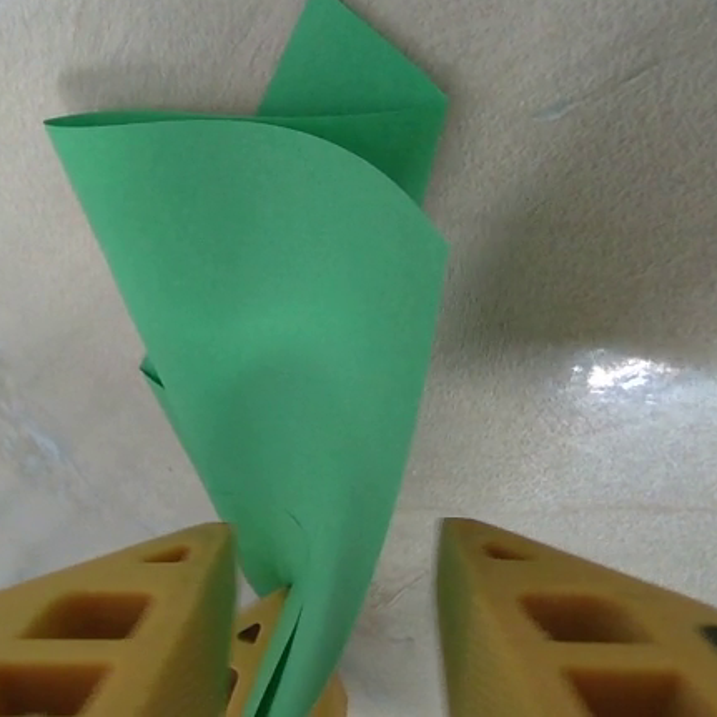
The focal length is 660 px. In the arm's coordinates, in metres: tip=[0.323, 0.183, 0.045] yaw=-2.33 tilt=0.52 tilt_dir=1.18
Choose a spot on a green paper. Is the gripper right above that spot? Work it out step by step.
Green paper: pixel (273, 250)
Spot straight below the gripper: (394, 457)
Error right in the picture ≈ -0.023 m
Error up in the picture ≈ 0.032 m
Picture right, in the arm's axes = (cos(yaw), sin(yaw)) = (cos(-2.33), sin(-2.33)) = (-0.688, -0.725)
Picture up, in the arm's axes = (-sin(yaw), cos(yaw)) = (0.725, -0.688)
Move = error right * picture right + error up * picture up = -0.023 * (-0.688, -0.725) + 0.032 * (0.725, -0.688) = (0.039, -0.005) m
Goal = tip + move = (0.323, 0.183) + (0.039, -0.005) = (0.362, 0.178) m
Length of the move = sqrt(0.039^2 + (-0.005)^2) = 0.039 m
Lined up (within 0.02 m)? 0.039 >= 0.02, so no
